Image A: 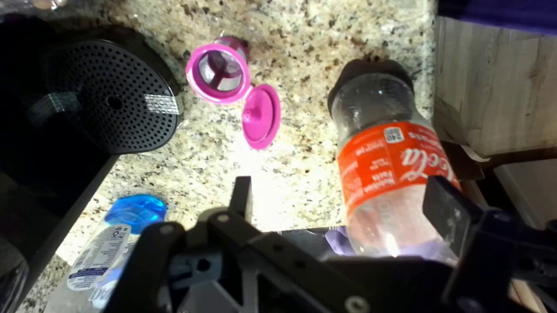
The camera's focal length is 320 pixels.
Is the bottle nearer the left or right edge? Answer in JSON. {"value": "left"}
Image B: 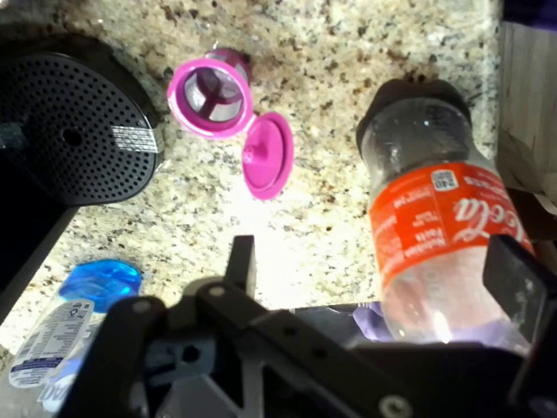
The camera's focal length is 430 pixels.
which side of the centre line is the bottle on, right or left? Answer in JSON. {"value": "left"}
